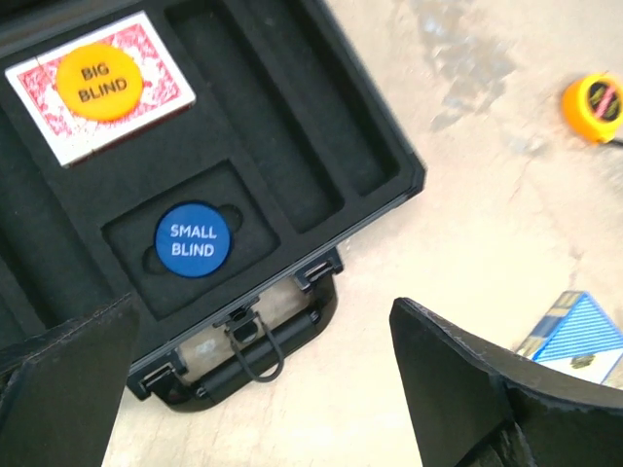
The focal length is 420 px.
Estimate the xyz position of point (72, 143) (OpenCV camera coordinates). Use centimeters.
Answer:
(-14.3, -5.4, 24.1)

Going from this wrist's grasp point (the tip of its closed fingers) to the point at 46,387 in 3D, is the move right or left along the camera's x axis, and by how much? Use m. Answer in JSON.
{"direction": "left", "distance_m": 0.040}

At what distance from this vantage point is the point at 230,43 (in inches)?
11.87

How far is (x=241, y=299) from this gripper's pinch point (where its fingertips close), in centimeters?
12.0

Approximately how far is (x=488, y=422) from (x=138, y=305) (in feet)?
0.706

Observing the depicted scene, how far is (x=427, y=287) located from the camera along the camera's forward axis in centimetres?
36.1

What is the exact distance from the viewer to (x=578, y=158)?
0.420 m

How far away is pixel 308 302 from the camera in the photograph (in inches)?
12.62

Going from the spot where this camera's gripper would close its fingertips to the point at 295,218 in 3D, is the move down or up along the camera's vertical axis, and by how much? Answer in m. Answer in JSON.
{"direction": "up", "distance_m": 0.036}

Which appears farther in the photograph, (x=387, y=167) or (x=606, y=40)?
(x=606, y=40)

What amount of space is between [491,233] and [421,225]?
0.069m

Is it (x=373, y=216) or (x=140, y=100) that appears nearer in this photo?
(x=140, y=100)

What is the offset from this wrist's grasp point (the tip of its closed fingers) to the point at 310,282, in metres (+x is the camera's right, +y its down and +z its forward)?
(0.015, 0.008, 0.138)

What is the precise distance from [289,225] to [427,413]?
18.0 centimetres

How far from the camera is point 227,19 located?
29.3 centimetres

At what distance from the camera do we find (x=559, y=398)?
6.7 centimetres

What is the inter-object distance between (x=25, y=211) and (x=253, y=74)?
17.9cm

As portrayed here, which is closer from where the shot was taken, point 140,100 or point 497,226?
point 140,100

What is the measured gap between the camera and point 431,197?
1.218 ft

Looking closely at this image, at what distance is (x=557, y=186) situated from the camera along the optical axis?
0.410m

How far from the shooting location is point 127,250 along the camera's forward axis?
0.259 metres

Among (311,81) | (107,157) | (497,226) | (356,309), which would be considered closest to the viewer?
(107,157)

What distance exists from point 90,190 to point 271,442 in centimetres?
22.1

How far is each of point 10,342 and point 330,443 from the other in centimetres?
23.5

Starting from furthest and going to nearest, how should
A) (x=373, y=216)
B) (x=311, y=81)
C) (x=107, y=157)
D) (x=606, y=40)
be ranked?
(x=606, y=40)
(x=311, y=81)
(x=373, y=216)
(x=107, y=157)

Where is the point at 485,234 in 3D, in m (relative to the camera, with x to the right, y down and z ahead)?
(0.154, 0.001, 0.382)

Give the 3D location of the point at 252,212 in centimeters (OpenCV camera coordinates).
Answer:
(-4.0, -1.4, 28.2)
